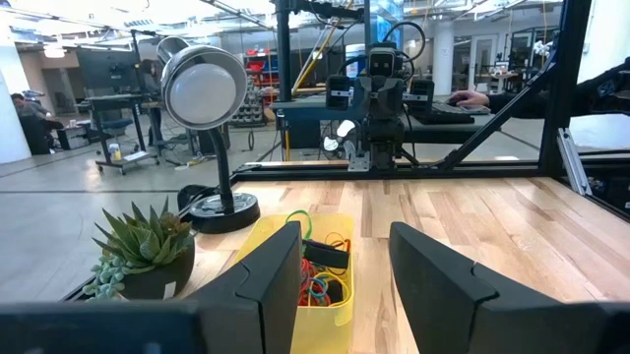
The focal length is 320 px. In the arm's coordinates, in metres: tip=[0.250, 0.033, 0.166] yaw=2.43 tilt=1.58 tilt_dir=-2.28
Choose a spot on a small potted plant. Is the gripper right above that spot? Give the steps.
Small potted plant: pixel (148, 259)
Going straight down, the gripper lands: below the image
Offset right in the image ≈ -0.204 m
Offset up in the image ≈ 0.201 m
Image right, in the arm's axes = (cos(yaw), sin(yaw)) = (cos(2.43), sin(2.43)) = (-0.757, 0.653)
Image up, in the arm's axes = (-sin(yaw), cos(yaw)) = (-0.653, -0.757)
Move = offset right × image right + offset up × image up = -0.204 × (-0.757, 0.653) + 0.201 × (-0.653, -0.757) = (0.023, -0.285) m
New position = tip + move = (0.250, 0.033) + (0.023, -0.285) = (0.273, -0.252) m
Distance to move = √(0.023² + (-0.285)²) = 0.286 m
Lined up (within 0.02 m)? 0.286 ≥ 0.02, so no
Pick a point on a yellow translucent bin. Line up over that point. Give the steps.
Yellow translucent bin: pixel (333, 334)
Going straight down, the gripper lands: below the image
Offset right in the image ≈ -0.007 m
Offset up in the image ≈ 0.112 m
Image right, in the arm's axes = (cos(yaw), sin(yaw)) = (cos(2.43), sin(2.43)) = (-0.757, 0.653)
Image up, in the arm's axes = (-sin(yaw), cos(yaw)) = (-0.653, -0.757)
Move = offset right × image right + offset up × image up = -0.007 × (-0.757, 0.653) + 0.112 × (-0.653, -0.757) = (-0.068, -0.089) m
New position = tip + move = (0.250, 0.033) + (-0.068, -0.089) = (0.182, -0.056) m
Distance to move = √((-0.068)² + (-0.089)²) = 0.112 m
Lined up before moving (within 0.02 m)? 0.112 ≥ 0.02, so no
